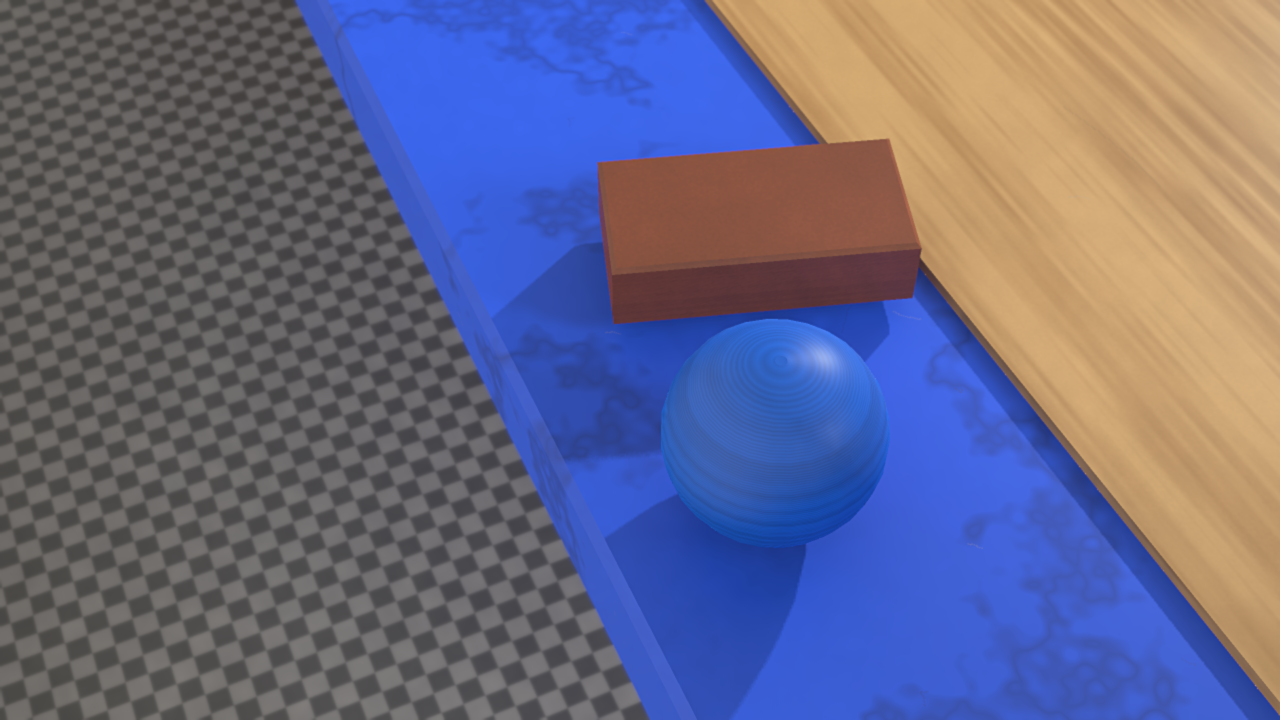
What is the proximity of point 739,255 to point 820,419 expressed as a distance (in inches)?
2.21

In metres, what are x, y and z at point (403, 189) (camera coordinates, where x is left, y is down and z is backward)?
(0.053, -0.038, -0.367)

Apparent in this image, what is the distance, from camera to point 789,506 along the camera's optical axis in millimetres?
270

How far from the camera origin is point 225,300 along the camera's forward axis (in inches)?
51.60

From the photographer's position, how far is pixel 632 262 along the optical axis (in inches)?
12.32

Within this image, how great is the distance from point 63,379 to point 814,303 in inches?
41.38

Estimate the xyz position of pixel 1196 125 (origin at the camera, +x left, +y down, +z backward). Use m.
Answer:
(-0.122, -0.051, -0.359)

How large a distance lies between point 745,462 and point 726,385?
0.043ft

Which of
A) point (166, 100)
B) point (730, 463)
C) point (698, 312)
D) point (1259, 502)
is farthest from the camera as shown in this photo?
point (166, 100)

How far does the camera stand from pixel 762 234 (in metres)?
0.317

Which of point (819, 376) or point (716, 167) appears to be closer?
point (819, 376)

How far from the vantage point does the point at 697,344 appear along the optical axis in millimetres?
325

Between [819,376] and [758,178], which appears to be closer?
[819,376]

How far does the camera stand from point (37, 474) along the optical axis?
47.44 inches

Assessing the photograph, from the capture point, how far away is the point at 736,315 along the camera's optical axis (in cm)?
32.9

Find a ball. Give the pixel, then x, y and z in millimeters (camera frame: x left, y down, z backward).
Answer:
(775,433), at (-22, 12, -266)

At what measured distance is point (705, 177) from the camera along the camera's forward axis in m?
0.327

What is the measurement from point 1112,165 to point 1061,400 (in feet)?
0.219
